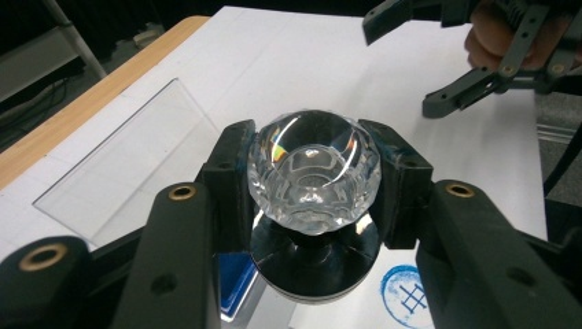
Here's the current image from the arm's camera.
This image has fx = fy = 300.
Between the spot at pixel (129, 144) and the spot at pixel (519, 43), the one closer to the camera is the spot at pixel (519, 43).
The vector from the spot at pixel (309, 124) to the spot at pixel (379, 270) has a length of 6 in.
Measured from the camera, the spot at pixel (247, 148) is 4 in away.
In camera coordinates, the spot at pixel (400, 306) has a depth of 8 in.
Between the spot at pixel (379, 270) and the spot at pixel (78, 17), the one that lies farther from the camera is the spot at pixel (78, 17).
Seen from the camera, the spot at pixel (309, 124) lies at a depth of 4 in.
